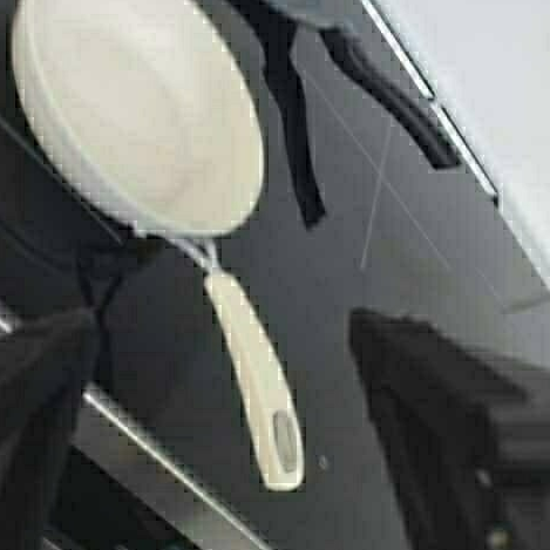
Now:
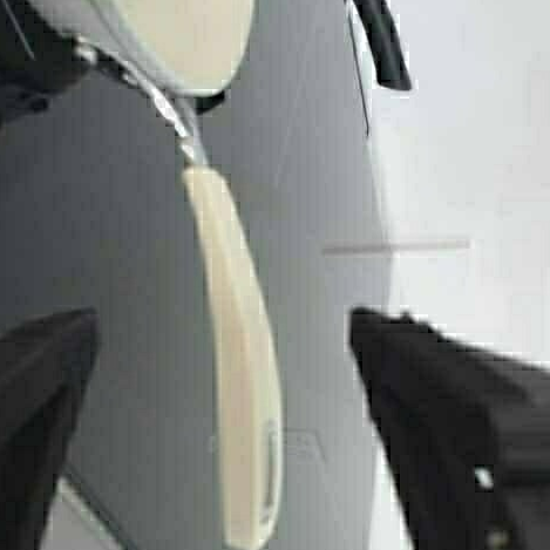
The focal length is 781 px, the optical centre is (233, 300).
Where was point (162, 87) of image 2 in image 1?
[182, 232]
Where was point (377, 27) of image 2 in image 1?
[416, 127]
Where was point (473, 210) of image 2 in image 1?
out of view
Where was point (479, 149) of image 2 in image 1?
out of view
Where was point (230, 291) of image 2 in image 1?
[236, 339]
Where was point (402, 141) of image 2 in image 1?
[535, 197]
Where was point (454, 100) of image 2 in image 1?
out of view
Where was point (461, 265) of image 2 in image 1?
out of view
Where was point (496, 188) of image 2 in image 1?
out of view
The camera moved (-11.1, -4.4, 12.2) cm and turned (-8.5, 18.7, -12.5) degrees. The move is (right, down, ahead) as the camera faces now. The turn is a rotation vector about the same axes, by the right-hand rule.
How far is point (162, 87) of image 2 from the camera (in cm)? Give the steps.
Match in image 1: (182, 232)
Lens distortion: small
Without the rotation = (182, 232) rotated by (8.5, -18.7, 12.5) degrees = (-61, 62)
Parallax in x = -61 - 162 = -223 px
Pixels from centre = -61 - 233 = -294 px
Depth = (focal length * move right - pixels from centre * move ahead) / parallax = (781 * (-11.1) - (-294) * 12.2) / (-223) = (-8669.1 - (-3586.8)) / (-223) = -5082.3 / (-223) = 22.8 cm
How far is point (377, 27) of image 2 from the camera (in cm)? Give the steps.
Match in image 1: (416, 127)
Lens distortion: small
Without the rotation = (416, 127) rotated by (8.5, -18.7, 12.5) degrees = (208, 25)
Parallax in x = 208 - 377 = -169 px
Pixels from centre = 208 - 233 = -25 px
Depth = (focal length * move right - pixels from centre * move ahead) / parallax = (781 * (-11.1) - (-25) * 12.2) / (-169) = (-8669.1 - (-305)) / (-169) = -8364.1 / (-169) = 49.5 cm
